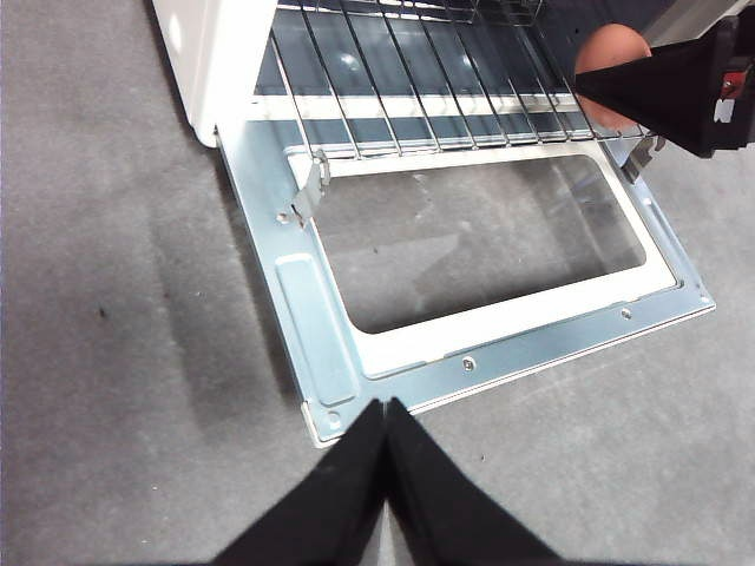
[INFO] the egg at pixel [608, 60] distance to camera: 0.312 meters
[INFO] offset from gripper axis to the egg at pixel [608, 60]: Right by 0.127 meters; up by 0.083 meters
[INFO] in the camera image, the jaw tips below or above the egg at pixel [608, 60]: Below
